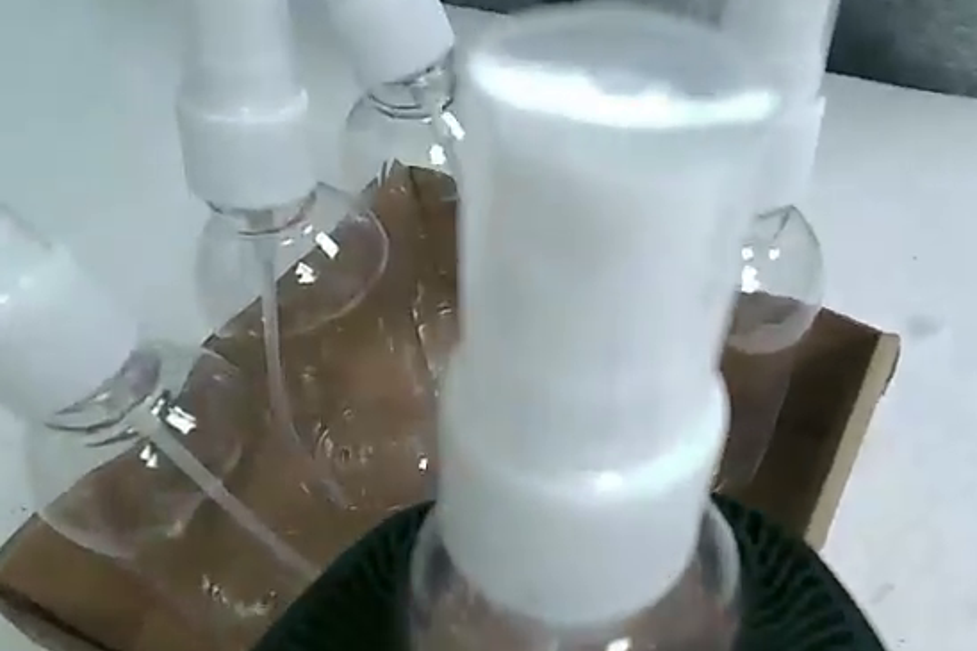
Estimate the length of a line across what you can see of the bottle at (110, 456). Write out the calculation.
True span ≈ 3.7 cm
Opposite edges: (57, 531), (188, 348)
Apparent span = √((188 - 57)² + (531 - 348)²) = 225 px
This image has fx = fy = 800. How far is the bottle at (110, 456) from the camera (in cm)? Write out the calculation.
Depth = focal length × true span / apparent span = 800 × 3.7 / 225 = 13.2 cm
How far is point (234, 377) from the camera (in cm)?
14.9
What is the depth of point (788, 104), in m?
0.137
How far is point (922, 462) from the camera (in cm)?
23.8
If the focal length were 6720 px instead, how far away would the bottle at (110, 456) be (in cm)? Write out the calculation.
Depth = focal length × true span / apparent span = 6720 × 3.7 / 225 = 110.5 cm
